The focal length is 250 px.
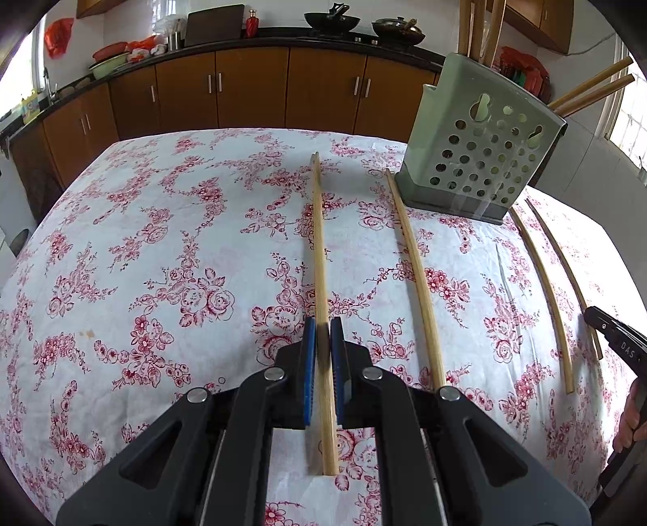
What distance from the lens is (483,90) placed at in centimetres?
11.7

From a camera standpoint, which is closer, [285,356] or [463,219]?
[285,356]

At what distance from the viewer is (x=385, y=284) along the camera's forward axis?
0.506 ft

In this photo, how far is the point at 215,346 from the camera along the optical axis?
11.6 centimetres

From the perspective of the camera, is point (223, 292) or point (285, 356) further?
point (223, 292)

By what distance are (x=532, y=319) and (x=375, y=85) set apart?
1.281 metres

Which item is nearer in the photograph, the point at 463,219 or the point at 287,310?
the point at 287,310

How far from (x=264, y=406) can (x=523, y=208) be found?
0.384 meters

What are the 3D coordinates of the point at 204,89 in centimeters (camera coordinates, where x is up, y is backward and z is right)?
(90.9, -96.5, -62.2)

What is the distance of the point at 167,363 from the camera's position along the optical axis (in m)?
0.104

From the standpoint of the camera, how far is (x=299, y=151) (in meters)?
0.247

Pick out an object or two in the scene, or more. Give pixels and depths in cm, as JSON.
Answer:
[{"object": "perforated holder", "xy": [481, 153], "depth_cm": 16.3}, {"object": "tablecloth", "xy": [161, 242], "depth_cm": 15.3}, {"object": "chopstick", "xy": [321, 259], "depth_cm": 15.8}]

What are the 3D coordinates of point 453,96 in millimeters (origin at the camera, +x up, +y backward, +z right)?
(117, -128, 91)

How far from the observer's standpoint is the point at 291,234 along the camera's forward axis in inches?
6.78

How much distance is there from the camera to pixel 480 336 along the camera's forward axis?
0.136 m

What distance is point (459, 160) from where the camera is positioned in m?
0.172

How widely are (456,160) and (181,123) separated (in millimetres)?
1489

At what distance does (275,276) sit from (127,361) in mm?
104
